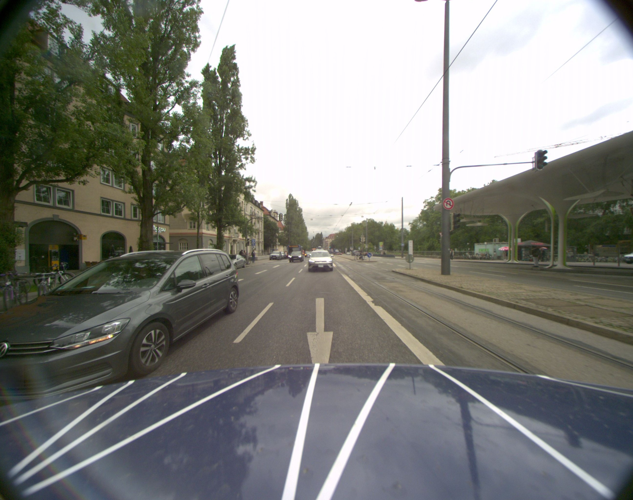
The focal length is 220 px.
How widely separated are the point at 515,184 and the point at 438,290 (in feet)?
43.1

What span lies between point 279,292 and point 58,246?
2155cm

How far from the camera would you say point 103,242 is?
2114 cm

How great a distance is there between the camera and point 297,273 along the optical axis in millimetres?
15762

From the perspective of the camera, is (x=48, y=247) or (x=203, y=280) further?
(x=48, y=247)

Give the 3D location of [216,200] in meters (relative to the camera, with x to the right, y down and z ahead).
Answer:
(-12.55, -6.44, 27.49)

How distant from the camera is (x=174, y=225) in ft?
128

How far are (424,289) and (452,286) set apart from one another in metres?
0.99

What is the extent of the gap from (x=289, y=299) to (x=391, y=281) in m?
5.93

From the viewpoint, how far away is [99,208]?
20.7m

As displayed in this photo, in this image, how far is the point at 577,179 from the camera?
14711 mm

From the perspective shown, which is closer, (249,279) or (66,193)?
(249,279)

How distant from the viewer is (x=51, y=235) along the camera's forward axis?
17014mm

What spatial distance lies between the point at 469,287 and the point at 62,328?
1038cm

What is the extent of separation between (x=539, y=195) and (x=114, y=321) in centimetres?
2490

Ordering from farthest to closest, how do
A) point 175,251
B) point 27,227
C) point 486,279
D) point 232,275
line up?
point 175,251, point 27,227, point 486,279, point 232,275

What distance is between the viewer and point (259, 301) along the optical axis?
24.9 feet

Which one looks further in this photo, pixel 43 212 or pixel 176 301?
pixel 43 212

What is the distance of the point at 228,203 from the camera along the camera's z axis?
2686cm

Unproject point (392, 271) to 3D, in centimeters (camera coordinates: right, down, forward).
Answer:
(521, 134, 1555)

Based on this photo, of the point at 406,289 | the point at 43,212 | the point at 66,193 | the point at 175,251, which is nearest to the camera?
the point at 406,289

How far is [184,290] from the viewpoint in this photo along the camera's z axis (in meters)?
4.17

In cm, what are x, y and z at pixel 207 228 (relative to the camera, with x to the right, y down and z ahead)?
(-2044, -448, 4122)
